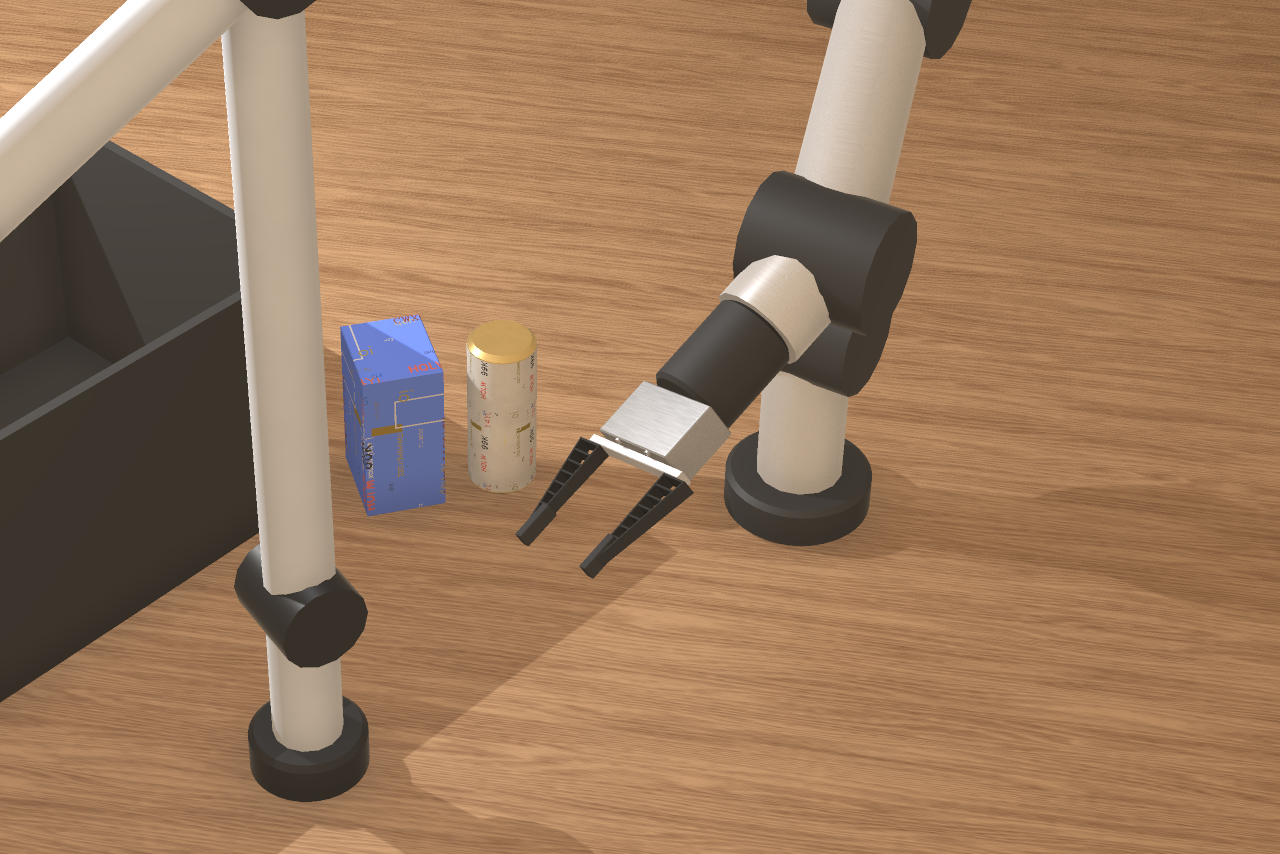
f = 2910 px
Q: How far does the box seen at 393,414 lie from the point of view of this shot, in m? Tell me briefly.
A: Roughly 2.17 m from the viewpoint.
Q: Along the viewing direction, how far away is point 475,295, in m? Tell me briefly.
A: Approximately 2.46 m.
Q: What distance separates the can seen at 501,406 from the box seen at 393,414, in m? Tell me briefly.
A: It comes to 0.08 m.
